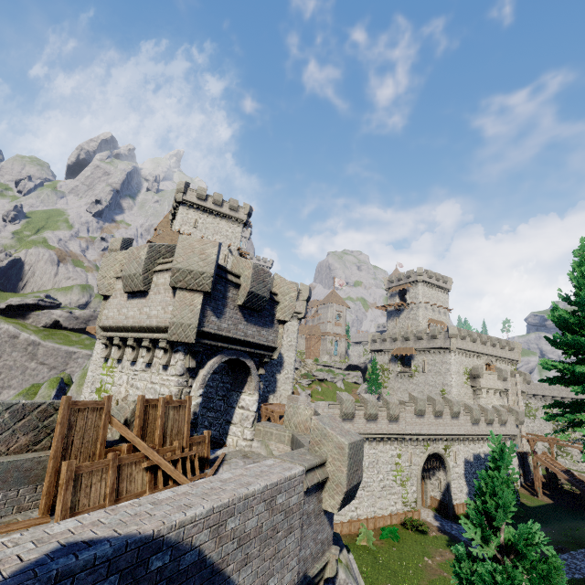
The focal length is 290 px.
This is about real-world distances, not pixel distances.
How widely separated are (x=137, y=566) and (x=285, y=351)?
29.9 m

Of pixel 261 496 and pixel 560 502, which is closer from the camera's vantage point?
pixel 261 496

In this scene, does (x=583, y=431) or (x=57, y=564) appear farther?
(x=583, y=431)

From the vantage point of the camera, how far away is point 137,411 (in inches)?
313

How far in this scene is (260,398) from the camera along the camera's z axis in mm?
13281

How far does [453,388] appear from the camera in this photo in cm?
4819

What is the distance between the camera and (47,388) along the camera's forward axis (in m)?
24.3

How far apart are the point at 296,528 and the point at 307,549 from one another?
1.01 m

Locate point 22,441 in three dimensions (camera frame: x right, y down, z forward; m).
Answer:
(-5.65, 3.13, 6.12)

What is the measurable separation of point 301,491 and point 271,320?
7.41m

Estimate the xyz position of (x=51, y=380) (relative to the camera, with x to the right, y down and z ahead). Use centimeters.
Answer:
(-2073, 759, 2517)

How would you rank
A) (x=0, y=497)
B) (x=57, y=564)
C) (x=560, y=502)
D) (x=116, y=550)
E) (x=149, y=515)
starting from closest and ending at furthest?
(x=57, y=564), (x=116, y=550), (x=149, y=515), (x=0, y=497), (x=560, y=502)

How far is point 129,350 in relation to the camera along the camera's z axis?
37.8 feet

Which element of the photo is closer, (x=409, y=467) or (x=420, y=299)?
(x=409, y=467)

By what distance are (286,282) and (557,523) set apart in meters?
43.6

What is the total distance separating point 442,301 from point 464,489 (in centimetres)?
4241

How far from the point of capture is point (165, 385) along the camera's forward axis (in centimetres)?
980

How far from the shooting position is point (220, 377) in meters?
13.9

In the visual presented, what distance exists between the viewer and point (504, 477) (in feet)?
25.6

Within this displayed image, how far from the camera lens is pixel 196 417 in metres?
9.91

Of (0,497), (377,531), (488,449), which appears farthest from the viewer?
(488,449)

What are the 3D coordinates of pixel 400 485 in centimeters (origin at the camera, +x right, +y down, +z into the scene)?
(1111, 1983, 3000)

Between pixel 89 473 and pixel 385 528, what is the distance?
29.9 metres
